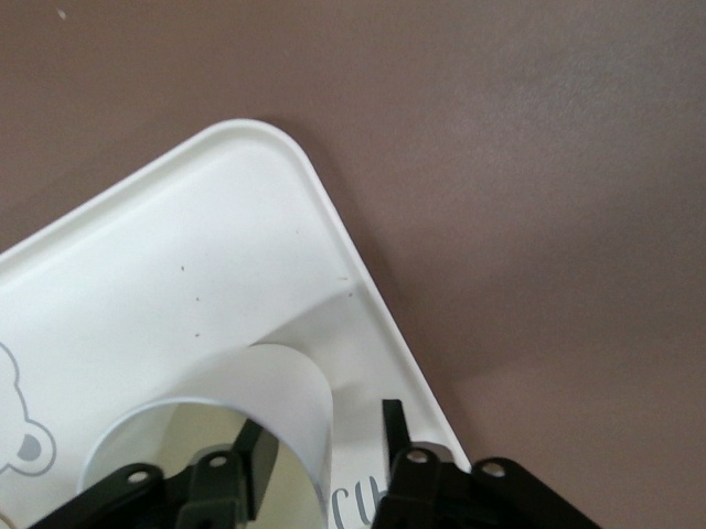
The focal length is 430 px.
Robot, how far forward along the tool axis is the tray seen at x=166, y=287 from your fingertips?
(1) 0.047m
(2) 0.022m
1
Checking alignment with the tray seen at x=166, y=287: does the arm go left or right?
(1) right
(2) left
2
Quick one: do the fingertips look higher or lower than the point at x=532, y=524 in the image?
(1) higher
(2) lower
1
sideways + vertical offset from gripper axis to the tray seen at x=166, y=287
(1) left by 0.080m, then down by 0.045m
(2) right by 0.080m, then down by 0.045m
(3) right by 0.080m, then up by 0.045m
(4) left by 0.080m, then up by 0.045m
4
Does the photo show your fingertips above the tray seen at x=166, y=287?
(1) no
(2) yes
1
